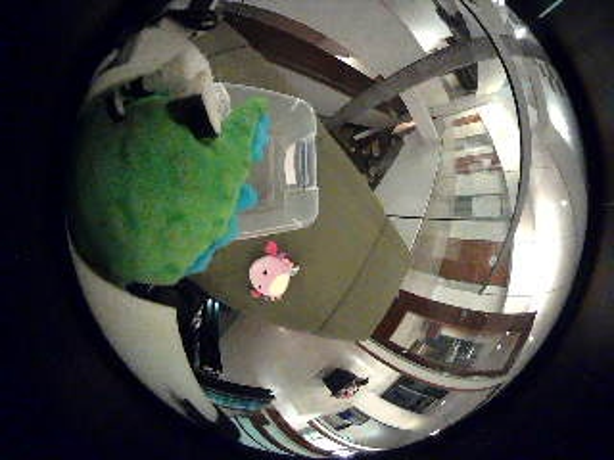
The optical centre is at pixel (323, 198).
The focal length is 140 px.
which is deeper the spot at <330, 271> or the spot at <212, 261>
That's the spot at <330, 271>.
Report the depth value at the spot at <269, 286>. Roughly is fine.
I'd estimate 329 millimeters.
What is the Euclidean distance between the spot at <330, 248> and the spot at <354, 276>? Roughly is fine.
Looks like 228 millimeters.
